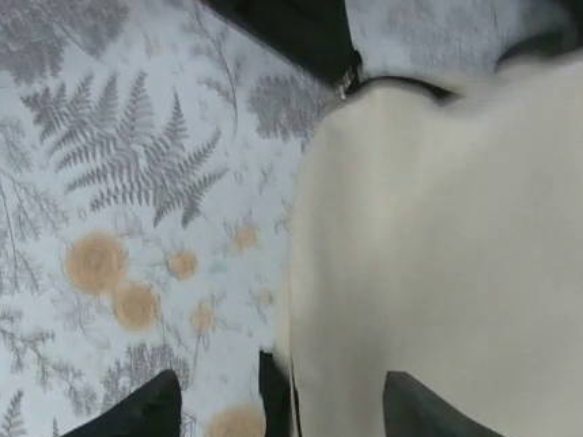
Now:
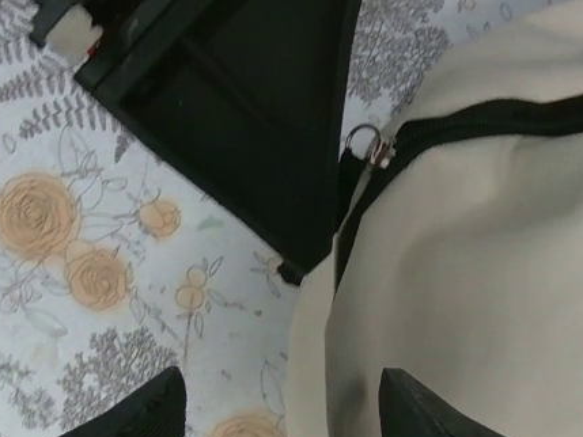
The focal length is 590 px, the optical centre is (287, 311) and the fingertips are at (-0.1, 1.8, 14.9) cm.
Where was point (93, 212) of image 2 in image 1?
[136, 261]
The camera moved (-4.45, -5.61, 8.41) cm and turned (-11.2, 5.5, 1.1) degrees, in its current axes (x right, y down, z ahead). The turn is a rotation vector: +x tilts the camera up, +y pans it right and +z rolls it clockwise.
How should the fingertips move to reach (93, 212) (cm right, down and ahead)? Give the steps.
In image 1: (136, 261)
Lens distortion: small
Corrected for the turn = (136, 261) rotated by (11.2, -5.5, -1.1) degrees = (65, 142)
Disparity in y = 142 − 212 = -70 px
Pixels from centre = 142 − 311 = -169 px
Depth = (focal length × move down − pixels from centre × move ahead) / disparity = (590 × (-5.61) − (-169) × 8.41) / (-70) = (-3309.9 − (-1421.29)) / (-70) = -1888.61 / (-70) = 27.0 cm
Right of the camera = (x − centre x) × depth / focal length = (93 − 287) × 27.0 / 590 = -8.9 cm
Down from the camera = (y − centre y) × depth / focal length = (212 − 311) × 27.0 / 590 = -4.5 cm
Offset = (right, down, depth) − fingertips = (-8.9, -4.5, 27.0) − (-0.1, 1.8, 14.9) = (-8.8, -6.3, 12.1) cm
Between the fingers? no
